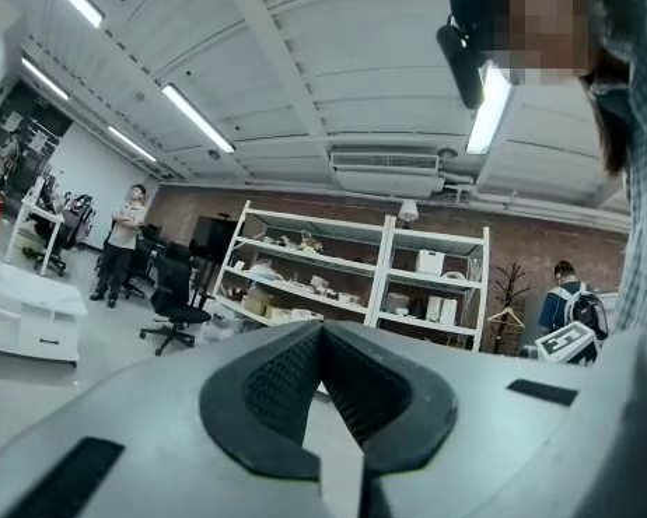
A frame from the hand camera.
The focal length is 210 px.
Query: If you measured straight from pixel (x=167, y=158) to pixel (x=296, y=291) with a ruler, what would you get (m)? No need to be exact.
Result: Around 4.3 meters
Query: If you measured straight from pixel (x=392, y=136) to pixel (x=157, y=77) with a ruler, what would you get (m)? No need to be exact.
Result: Around 3.1 meters
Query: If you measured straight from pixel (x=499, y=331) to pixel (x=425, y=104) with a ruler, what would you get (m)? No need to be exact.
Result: Around 2.4 meters
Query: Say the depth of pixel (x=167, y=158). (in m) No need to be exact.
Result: Around 3.7 meters
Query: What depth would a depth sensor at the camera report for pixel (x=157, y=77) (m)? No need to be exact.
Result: Around 1.6 meters
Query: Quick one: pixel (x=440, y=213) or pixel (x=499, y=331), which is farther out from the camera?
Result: Pixel (x=440, y=213)
